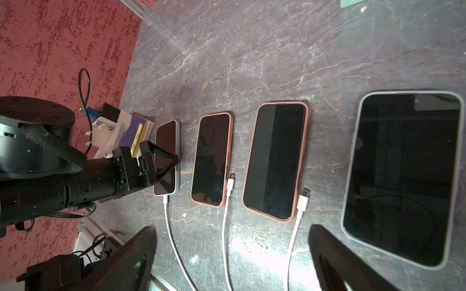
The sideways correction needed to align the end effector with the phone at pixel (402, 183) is 165 mm right.
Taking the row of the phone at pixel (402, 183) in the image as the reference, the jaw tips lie below it.
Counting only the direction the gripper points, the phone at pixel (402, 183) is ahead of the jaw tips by 64 mm.
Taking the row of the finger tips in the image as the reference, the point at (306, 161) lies above it.
